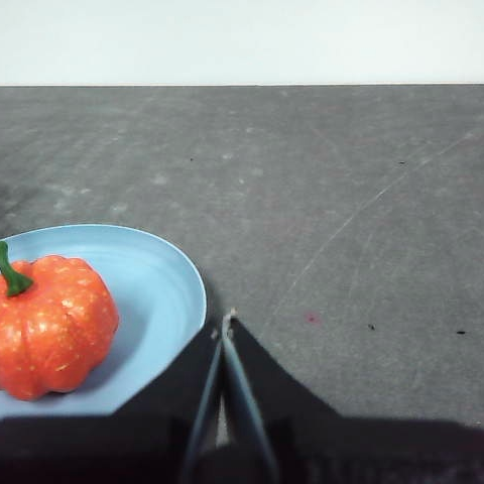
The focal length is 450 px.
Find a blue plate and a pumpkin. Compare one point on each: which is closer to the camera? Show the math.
Blue plate: at (153, 272), depth ~ 33.2 cm
Pumpkin: at (37, 325), depth ~ 22.7 cm
Compare the depths: 22.7 < 33.2
Answer: pumpkin
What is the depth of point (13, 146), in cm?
56.3
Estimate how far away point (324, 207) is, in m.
0.409
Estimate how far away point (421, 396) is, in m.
0.245
